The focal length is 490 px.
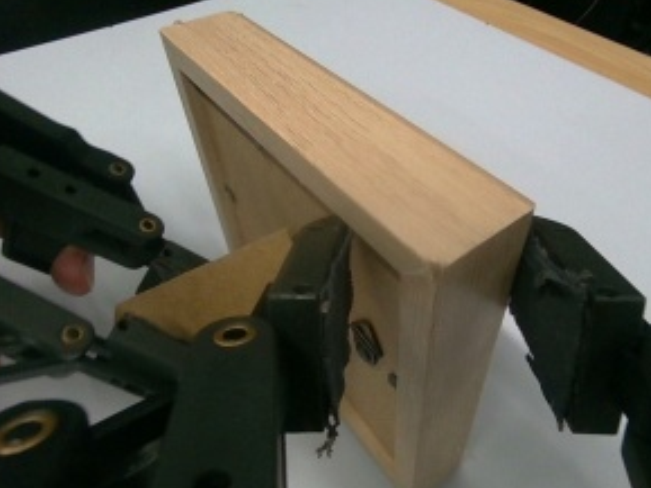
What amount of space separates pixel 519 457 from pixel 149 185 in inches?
9.16

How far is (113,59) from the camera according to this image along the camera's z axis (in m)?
0.392

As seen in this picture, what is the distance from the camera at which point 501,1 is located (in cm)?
47.1

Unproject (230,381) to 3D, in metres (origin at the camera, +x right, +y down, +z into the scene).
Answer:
(-0.011, 0.017, 0.061)

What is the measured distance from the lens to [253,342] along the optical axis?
67 millimetres

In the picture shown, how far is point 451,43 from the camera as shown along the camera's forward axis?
38.0 cm

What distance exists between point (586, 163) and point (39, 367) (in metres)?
0.278

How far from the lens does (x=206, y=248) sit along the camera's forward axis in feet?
0.829

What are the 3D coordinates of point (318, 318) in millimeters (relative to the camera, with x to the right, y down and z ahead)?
(-1, 11, 72)

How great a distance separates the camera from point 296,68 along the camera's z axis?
132 millimetres

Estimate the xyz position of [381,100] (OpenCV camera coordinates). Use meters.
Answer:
(0.039, -0.099, 0.330)

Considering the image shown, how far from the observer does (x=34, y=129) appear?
6.27 inches

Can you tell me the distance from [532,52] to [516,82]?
4.9 cm

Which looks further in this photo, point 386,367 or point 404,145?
point 386,367

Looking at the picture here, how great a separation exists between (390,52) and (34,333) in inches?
12.78

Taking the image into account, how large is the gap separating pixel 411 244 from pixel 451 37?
14.28 inches

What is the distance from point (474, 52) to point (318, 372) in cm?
35.7

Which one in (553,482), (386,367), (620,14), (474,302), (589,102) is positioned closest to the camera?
(474,302)

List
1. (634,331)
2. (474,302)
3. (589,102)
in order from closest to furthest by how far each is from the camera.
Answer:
(634,331)
(474,302)
(589,102)

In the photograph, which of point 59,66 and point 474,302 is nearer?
point 474,302

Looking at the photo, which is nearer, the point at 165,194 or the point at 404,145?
the point at 404,145

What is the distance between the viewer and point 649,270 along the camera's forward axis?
0.218m

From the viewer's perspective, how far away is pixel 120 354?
0.135 m
